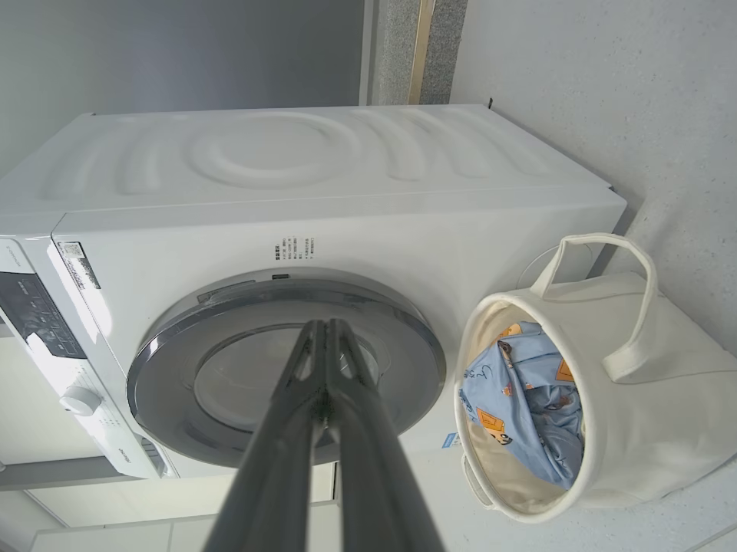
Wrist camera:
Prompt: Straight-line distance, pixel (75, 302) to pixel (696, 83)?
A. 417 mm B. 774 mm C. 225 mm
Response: B.

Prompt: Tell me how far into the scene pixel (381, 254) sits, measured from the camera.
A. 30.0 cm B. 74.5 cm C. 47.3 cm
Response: C.

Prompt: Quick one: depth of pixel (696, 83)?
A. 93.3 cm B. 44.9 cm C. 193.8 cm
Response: B.

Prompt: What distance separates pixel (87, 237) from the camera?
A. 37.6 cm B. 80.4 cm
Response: A.

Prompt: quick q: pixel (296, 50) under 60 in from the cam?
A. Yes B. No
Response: A.

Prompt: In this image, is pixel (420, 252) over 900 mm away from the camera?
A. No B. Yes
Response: A.

